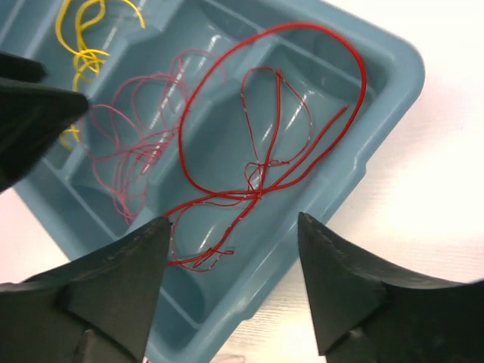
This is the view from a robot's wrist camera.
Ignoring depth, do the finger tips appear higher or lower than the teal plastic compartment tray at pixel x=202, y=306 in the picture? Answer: Higher.
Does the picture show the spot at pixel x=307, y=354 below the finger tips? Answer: Yes.
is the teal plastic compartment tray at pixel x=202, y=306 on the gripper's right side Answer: No.
